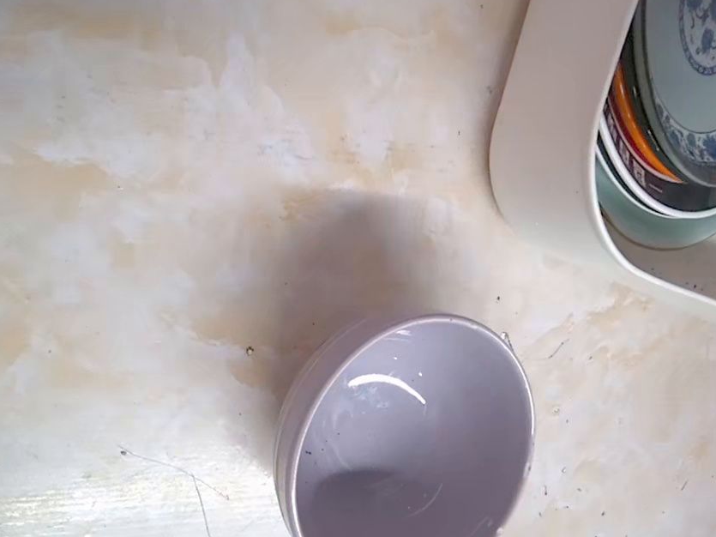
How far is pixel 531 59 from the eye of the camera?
27.2 centimetres

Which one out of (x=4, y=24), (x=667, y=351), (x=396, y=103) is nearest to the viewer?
(x=4, y=24)

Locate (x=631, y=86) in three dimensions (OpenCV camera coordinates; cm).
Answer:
(12.4, -7.6, 27.9)

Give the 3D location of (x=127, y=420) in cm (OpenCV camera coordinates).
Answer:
(-9.7, 6.0, 23.1)

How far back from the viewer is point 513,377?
0.24 metres

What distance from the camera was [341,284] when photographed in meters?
0.27

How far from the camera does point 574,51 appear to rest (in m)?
0.24

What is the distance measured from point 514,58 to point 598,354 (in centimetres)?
17.3

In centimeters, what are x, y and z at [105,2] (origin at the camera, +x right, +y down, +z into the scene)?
(-9.2, -8.9, 21.5)

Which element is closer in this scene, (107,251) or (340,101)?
(107,251)

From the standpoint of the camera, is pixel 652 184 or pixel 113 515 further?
pixel 652 184

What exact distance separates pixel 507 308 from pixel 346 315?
0.10 metres

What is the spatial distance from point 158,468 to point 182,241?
3.64 inches

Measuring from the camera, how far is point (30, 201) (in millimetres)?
209

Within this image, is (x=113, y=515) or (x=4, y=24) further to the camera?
(x=113, y=515)

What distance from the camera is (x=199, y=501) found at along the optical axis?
249 mm

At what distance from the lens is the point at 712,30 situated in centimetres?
31.0

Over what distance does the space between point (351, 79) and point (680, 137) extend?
16.7 cm

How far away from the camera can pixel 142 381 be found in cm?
23.2

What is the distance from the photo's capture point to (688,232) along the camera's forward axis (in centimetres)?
33.3

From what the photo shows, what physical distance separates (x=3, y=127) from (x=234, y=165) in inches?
3.29

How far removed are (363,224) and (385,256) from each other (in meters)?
0.02

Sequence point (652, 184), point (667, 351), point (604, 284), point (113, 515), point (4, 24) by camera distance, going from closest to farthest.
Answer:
1. point (4, 24)
2. point (113, 515)
3. point (652, 184)
4. point (604, 284)
5. point (667, 351)
